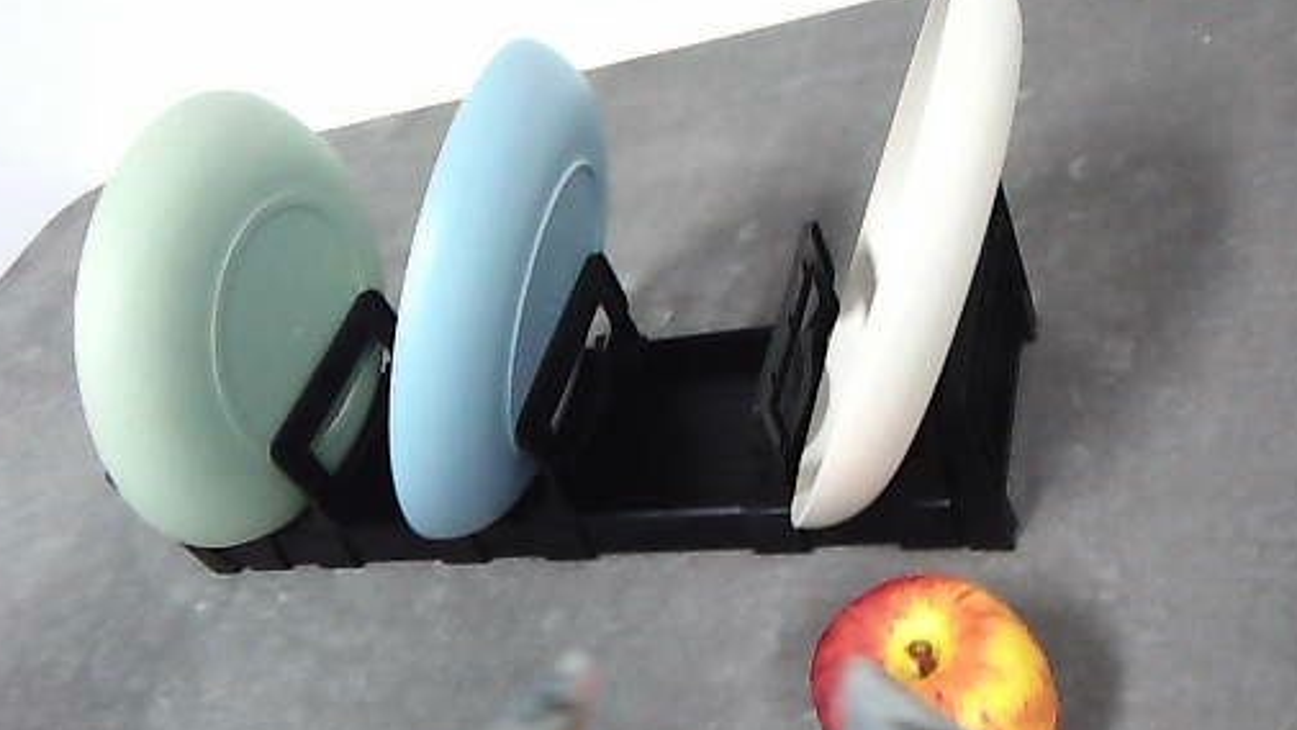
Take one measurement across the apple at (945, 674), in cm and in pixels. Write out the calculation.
Real size ≈ 6.9 cm
Opposite edges: (812, 658), (1055, 688)
Size in the image = √((1055 − 812)² + (688 − 658)²) = 245 px
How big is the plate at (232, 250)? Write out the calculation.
Real size ≈ 17.9 cm
Opposite edges: (145, 517), (282, 114)
Size in the image = √((282 − 145)² + (517 − 114)²) = 426 px
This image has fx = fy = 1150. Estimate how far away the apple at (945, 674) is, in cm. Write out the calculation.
Depth = focal length × real size ÷ size in the image = 1150 × 6.9 ÷ 245 = 32.4 cm
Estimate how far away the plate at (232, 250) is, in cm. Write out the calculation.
Depth = focal length × real size ÷ size in the image = 1150 × 17.9 ÷ 426 = 48.3 cm
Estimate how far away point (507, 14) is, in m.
0.775
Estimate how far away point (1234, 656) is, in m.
0.362
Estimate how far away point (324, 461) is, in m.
0.532
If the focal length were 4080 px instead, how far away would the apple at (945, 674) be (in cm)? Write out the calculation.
Depth = focal length × real size ÷ size in the image = 4080 × 6.9 ÷ 245 = 114.9 cm
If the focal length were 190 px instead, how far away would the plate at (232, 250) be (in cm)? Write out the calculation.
Depth = focal length × real size ÷ size in the image = 190 × 17.9 ÷ 426 = 8.0 cm
